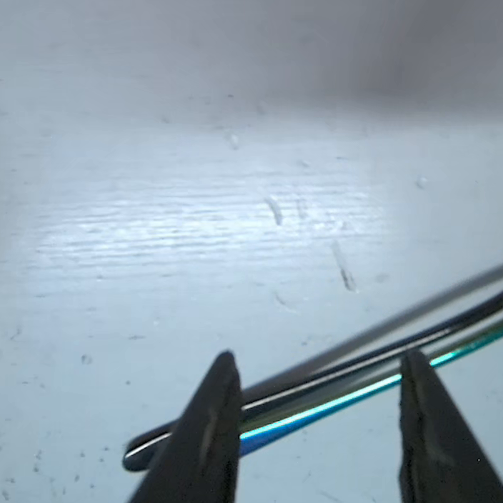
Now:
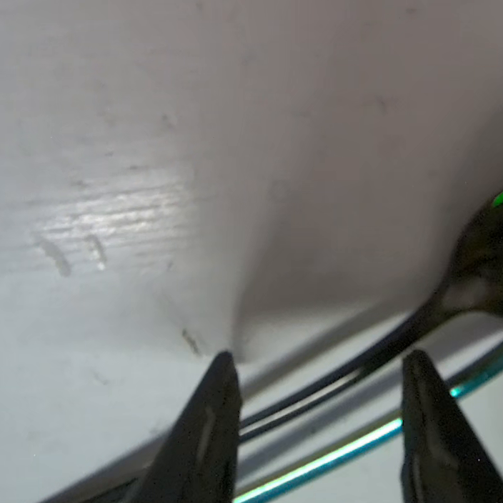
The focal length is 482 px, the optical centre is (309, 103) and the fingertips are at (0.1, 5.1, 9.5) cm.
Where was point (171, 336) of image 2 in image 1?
[334, 276]
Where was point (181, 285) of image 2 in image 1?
[349, 239]
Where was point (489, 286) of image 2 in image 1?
out of view
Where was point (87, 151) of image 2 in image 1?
[313, 145]
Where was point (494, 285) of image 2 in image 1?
out of view
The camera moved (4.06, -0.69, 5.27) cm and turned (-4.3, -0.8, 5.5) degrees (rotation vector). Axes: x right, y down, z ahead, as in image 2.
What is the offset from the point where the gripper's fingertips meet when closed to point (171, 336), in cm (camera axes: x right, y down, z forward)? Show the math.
Same point in image 1: (334, 276)
Lens distortion: small
With the camera's turn undone = (334, 276) rotated by (4.3, 0.8, -5.5) degrees = (354, 233)
Shift in x = 354 - 171 = 183 px
Pixels from centre = 354 - 309 = 45 px
Depth = (focal length * move right - pixels from centre * move ahead) / shift = (482 * 4.06 - 45 * 5.27) / 183 = (1956.92 - 237.15) / 183 = 1719.77 / 183 = 9.4 cm
Right of the camera: about -2.7 cm
Down from the camera: about 4.3 cm
From the fingertips = (right, down, depth) - fingertips = (-2.7, 4.3, 9.4) - (0.1, 5.1, 9.5) = (-2.8, -0.8, -0.1) cm
Would the fingertips close on that exact spot? maybe
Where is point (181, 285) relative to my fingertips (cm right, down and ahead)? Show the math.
Same point in image 1: (349, 239)
Lens distortion: small
With the camera's turn undone = (349, 239) rotated by (4.3, 0.8, -5.5) degrees = (366, 196)
Shift in x = 366 - 181 = 185 px
Pixels from centre = 366 - 309 = 57 px
Depth = (focal length * move right - pixels from centre * move ahead) / shift = (482 * 4.06 - 57 * 5.27) / 185 = (1956.92 - 300.39) / 185 = 1656.53 / 185 = 9.0 cm
Right of the camera: about -2.4 cm
Down from the camera: about 3.2 cm
From the fingertips = (right, down, depth) - fingertips = (-2.4, 3.2, 9.0) - (0.1, 5.1, 9.5) = (-2.5, -1.9, -0.5) cm
Would the fingertips close on that exact spot? no
